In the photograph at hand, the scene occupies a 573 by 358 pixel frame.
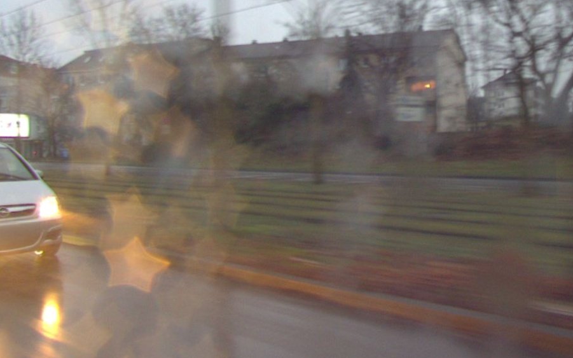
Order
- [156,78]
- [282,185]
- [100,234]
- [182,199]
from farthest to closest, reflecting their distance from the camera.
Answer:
[156,78]
[282,185]
[182,199]
[100,234]

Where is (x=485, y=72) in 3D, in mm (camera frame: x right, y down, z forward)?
(10369, -5360, 31712)

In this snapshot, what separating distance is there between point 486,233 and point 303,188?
12.2 m

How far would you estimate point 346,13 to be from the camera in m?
22.4

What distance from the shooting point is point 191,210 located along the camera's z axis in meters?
14.2

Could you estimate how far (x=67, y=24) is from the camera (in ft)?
105

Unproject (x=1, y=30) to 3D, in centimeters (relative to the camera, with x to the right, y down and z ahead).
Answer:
(-1645, -856, 4034)

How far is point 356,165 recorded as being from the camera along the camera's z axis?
112 feet

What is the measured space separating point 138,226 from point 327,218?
3.29m

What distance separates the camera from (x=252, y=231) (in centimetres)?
944

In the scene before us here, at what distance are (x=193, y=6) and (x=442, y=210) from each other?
145 feet

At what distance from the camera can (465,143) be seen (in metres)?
30.7

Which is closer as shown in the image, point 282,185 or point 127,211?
point 127,211

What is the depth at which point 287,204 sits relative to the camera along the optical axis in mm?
15225

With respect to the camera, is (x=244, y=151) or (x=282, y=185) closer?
(x=282, y=185)

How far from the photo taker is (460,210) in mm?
12723

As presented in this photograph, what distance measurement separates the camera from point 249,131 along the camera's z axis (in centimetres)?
4560

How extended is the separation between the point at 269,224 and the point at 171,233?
7.16 feet

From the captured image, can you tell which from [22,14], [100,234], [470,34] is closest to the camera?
[100,234]

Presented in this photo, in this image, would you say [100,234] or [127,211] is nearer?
[100,234]

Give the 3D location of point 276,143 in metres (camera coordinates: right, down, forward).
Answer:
(-0.59, -2.33, 43.10)

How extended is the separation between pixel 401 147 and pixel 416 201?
1891 cm

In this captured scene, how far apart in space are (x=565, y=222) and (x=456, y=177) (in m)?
16.5
